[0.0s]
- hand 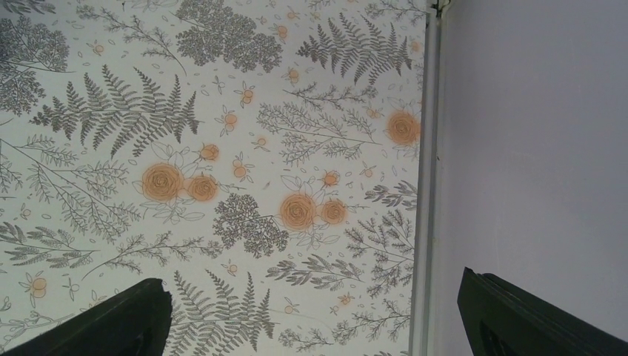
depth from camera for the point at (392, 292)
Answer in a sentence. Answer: The depth is 36.7 cm.
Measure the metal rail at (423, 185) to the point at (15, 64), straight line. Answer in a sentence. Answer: My estimate is 46.5 cm.
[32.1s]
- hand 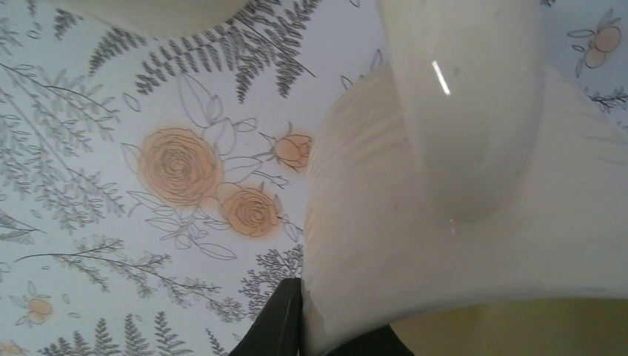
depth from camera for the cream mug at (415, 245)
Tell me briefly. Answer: About 6.9 cm.
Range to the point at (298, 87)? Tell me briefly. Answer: Roughly 14.0 cm.
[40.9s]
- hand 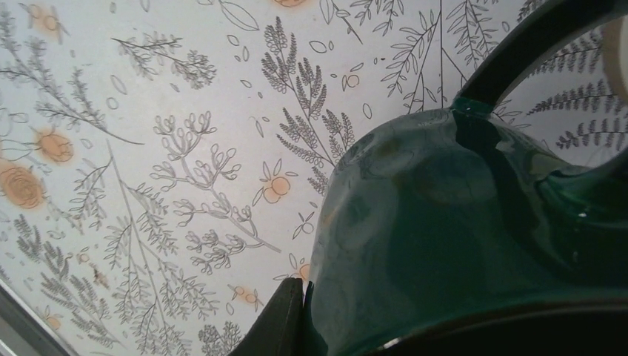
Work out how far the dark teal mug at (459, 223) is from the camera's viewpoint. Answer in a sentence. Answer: It's roughly 6.5 cm from the lens.
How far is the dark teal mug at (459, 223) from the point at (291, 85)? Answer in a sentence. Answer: I'd say 11.9 cm.
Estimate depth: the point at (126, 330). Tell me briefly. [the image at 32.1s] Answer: Depth: 19.2 cm.
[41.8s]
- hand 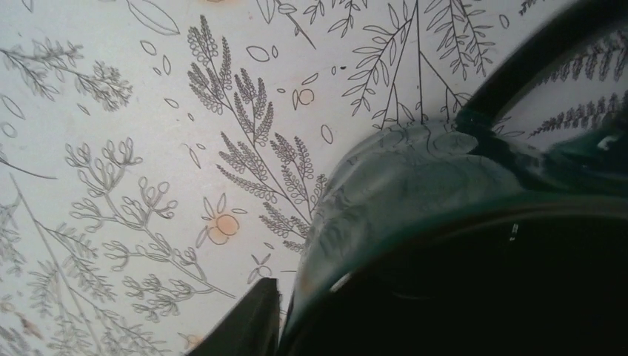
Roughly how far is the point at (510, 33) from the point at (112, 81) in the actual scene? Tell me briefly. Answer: 14.9 cm or so.
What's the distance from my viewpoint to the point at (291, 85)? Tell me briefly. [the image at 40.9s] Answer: About 16.1 cm from the camera.
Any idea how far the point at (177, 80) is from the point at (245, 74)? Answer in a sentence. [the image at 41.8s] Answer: I get 2.8 cm.
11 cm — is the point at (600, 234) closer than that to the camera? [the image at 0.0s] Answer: No
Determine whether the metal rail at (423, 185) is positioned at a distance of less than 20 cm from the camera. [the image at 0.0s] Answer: No
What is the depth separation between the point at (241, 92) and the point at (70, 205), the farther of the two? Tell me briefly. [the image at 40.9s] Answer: by 3.2 cm
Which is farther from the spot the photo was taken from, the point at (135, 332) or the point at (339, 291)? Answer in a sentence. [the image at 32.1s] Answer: I think the point at (135, 332).
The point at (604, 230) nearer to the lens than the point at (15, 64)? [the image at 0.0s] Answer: Yes
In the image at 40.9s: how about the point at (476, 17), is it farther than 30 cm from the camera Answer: No
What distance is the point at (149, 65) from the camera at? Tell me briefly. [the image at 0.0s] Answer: Roughly 34.8 cm from the viewpoint.
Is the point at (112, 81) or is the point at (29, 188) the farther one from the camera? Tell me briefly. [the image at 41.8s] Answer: The point at (29, 188), I'd say.
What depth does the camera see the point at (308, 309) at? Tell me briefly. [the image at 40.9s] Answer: 7.7 cm or so.
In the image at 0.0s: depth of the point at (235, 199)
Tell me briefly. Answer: Approximately 34.5 cm.
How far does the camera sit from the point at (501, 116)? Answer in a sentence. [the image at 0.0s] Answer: I'd say 36.4 cm.
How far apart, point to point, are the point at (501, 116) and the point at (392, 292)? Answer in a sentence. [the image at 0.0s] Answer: They're about 23.9 cm apart.
